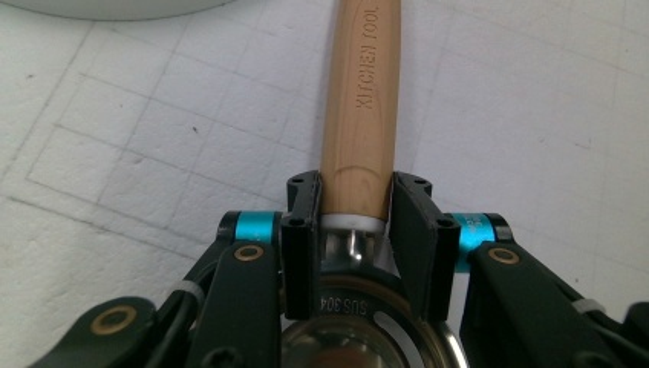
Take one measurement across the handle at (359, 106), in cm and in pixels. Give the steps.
Actual size ≈ 1.9 cm
Edge pixels: (327, 104), (397, 110)
Size in pixels = √((397 − 327)² + (110 − 104)²) = 70 px
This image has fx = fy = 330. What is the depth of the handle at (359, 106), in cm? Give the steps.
Depth = focal length × actual size ÷ size in pixels = 330 × 1.9 ÷ 70 = 9.0 cm
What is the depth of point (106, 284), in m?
0.101
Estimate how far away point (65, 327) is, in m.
0.097
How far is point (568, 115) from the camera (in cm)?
12.9
